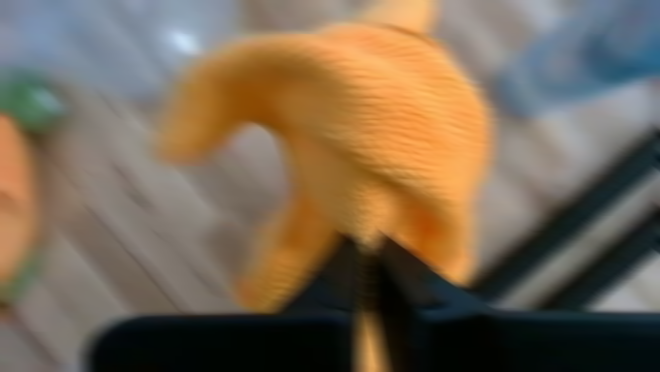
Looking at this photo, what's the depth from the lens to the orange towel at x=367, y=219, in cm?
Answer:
9.6 cm
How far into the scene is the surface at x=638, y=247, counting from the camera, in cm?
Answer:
30.2 cm
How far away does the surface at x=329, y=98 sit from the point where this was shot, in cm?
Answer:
9.8 cm
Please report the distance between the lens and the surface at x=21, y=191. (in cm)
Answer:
30.2 cm
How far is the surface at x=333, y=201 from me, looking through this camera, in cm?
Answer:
10.3 cm
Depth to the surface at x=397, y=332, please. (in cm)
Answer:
7.0 cm
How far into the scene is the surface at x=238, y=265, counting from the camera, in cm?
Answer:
33.0 cm
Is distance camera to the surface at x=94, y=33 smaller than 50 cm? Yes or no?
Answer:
Yes
